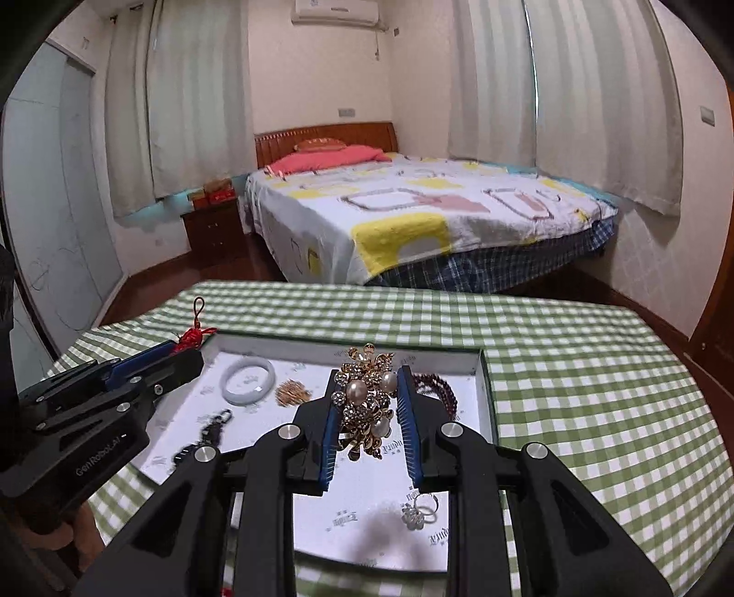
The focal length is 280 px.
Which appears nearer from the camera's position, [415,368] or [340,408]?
[340,408]

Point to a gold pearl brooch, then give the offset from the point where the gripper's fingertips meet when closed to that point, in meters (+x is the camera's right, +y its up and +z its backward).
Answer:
[367,400], offset (-0.002, 0.000, 0.021)

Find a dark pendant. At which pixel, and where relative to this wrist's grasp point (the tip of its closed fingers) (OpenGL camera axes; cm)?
(207,436), offset (-16.0, -8.9, -9.1)

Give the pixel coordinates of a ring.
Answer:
[423, 503]

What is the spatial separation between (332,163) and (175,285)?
1.468 m

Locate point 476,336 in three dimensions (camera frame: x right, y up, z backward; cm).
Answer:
(14.1, -3.8, -35.7)

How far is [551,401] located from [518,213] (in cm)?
68.0

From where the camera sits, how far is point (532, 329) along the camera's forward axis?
357 mm

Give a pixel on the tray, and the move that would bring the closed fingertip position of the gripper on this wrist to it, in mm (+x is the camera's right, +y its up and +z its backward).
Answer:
(480, 383), offset (105, -36, -120)

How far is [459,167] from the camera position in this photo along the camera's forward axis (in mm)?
1480

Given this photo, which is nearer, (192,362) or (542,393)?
(192,362)

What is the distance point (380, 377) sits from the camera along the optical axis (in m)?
0.116

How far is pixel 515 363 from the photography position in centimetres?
29.2

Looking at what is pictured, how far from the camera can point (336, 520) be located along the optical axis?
0.546 ft

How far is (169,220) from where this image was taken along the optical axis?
1872 millimetres

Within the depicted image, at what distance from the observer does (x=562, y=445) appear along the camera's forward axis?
192 mm

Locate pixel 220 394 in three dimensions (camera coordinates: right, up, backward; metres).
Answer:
(-0.170, -0.098, -0.278)

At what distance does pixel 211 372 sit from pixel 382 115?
9.555ft

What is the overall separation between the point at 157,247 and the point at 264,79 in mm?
1755

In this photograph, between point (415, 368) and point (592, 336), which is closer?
point (415, 368)

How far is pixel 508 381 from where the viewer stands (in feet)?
0.887
